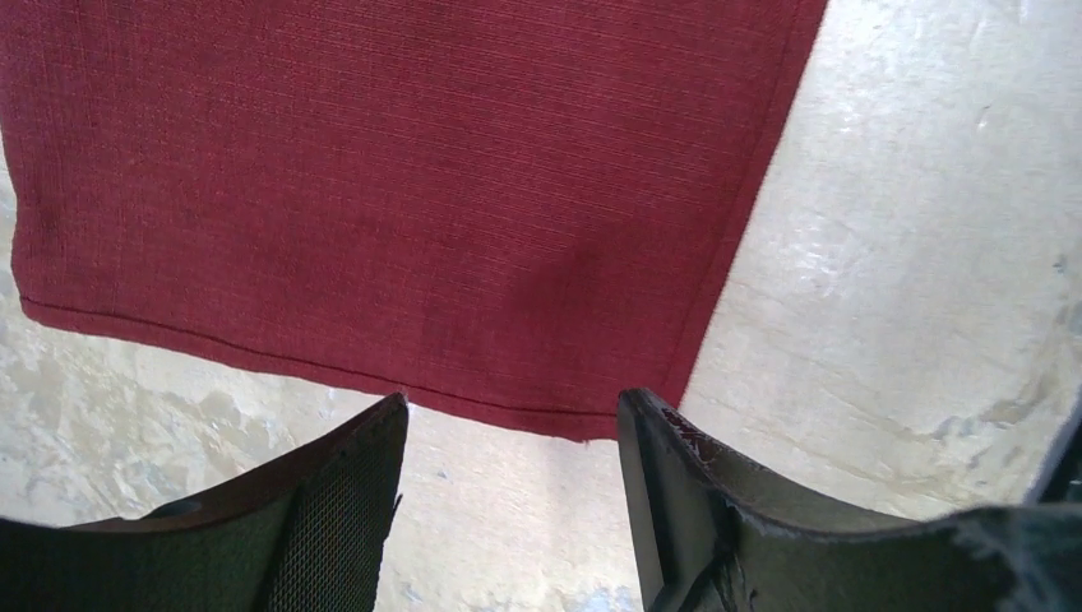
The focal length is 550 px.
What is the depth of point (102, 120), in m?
0.196
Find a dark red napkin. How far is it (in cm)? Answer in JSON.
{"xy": [377, 196], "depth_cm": 19.3}
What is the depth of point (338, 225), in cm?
19.9
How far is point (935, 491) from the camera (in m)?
0.210
